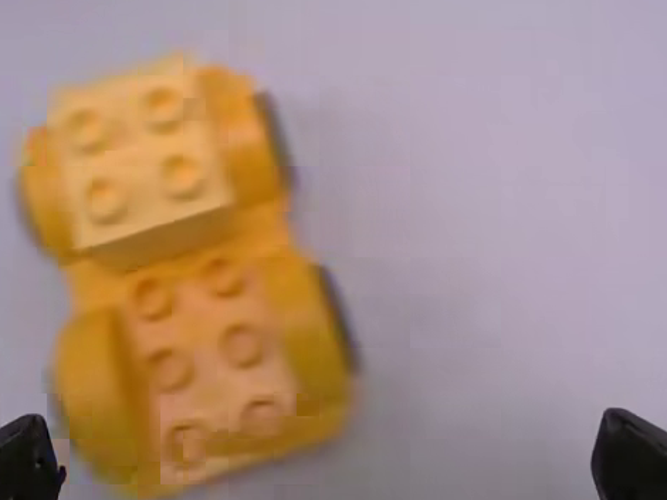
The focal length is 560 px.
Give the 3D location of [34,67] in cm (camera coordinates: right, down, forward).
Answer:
(-8.9, -5.4, 16.2)

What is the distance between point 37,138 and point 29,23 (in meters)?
0.066

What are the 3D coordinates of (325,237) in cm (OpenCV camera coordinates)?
(-0.2, -0.3, 14.8)

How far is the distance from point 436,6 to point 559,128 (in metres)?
0.054

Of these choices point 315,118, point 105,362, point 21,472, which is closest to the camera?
point 21,472

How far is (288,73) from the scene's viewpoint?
16.3cm

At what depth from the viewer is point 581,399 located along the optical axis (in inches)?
5.39

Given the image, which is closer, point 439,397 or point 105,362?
point 105,362

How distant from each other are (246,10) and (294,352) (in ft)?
0.369

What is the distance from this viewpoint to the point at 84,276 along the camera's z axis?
121 millimetres

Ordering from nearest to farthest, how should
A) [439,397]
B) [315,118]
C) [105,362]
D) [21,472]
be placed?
[21,472] → [105,362] → [439,397] → [315,118]

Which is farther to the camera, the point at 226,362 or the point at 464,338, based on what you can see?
the point at 464,338

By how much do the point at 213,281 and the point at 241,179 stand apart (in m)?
0.023

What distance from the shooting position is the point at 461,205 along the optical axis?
0.152m

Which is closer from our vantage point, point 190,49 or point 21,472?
point 21,472

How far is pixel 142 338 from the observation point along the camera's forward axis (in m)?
0.117

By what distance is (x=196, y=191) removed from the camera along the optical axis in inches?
4.25

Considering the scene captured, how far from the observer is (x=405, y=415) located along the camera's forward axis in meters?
0.135

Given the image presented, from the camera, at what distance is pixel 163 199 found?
0.109 meters

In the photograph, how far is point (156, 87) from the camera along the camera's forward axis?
0.115 m

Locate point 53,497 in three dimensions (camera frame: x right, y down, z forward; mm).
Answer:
(-49, 43, 95)

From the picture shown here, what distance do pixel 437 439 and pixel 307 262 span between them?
0.178ft

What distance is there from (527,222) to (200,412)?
0.097 m
